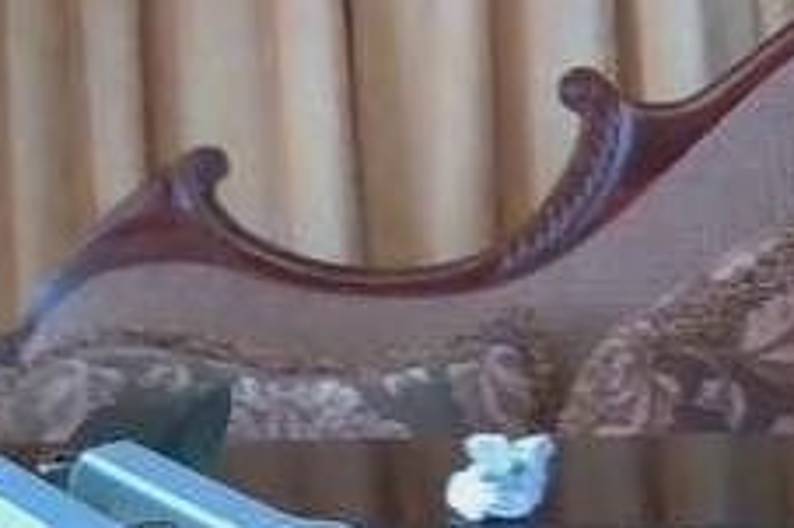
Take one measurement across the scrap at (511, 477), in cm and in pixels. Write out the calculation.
Physical size ≈ 3.9 cm
Edges: (452, 477), (547, 477)
Size in the image = 547 - 452 = 95 px
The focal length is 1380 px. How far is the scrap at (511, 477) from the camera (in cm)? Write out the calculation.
Distance from the camera = focal length × physical size / size in the image = 1380 × 3.9 / 95 = 56.7 cm
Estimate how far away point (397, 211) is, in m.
2.480
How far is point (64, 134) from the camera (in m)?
2.566
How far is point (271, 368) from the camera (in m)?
1.725
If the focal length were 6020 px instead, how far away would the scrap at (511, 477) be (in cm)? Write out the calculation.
Distance from the camera = focal length × physical size / size in the image = 6020 × 3.9 / 95 = 247.1 cm
